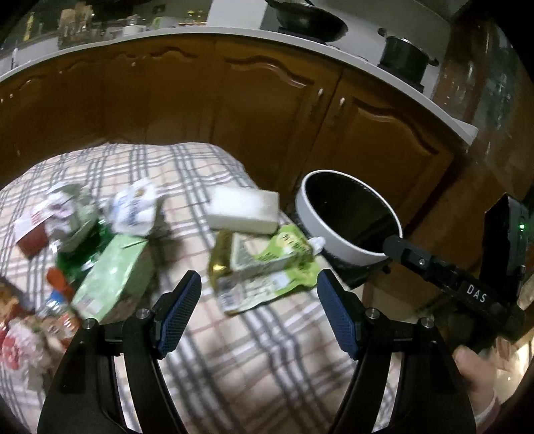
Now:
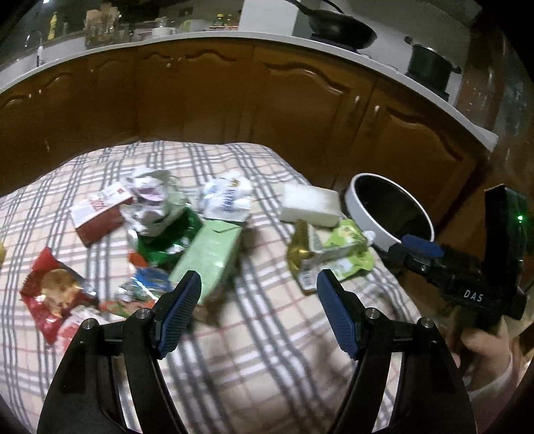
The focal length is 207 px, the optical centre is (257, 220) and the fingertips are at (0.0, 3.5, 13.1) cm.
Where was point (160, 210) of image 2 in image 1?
[66, 226]
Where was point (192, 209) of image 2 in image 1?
[105, 222]
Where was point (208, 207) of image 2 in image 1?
[116, 220]
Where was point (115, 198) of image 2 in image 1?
[49, 211]
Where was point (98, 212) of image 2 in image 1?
[35, 225]
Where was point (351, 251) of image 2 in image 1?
[290, 264]
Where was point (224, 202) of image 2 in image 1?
[129, 215]
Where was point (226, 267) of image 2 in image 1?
[128, 284]
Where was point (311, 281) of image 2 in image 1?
[234, 300]
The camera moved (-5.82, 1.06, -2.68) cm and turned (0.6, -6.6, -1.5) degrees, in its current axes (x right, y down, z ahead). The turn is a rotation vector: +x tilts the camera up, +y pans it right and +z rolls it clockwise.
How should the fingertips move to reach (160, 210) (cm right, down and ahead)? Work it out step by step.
Same point in image 1: (66, 226)
Lens distortion: too large to triangulate
Depth by eye ≈ 15.8 cm
Right of the camera ≈ -8.0 cm
Down from the camera ≈ -0.8 cm
From the fingertips = (right, down, depth) - fingertips = (-8.0, -0.8, 15.8) - (0.0, 3.5, 13.1) = (-8.0, -4.3, 2.7) cm
Is that point where the fingertips would close? no
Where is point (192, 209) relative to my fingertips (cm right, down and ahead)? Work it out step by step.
Same point in image 1: (105, 222)
Lens distortion: too large to triangulate
Depth by eye ≈ 19.2 cm
Right of the camera ≈ -6.2 cm
Down from the camera ≈ -1.1 cm
From the fingertips = (right, down, depth) - fingertips = (-6.2, -1.1, 19.2) - (0.0, 3.5, 13.1) = (-6.2, -4.6, 6.1) cm
Is that point where the fingertips would close? no
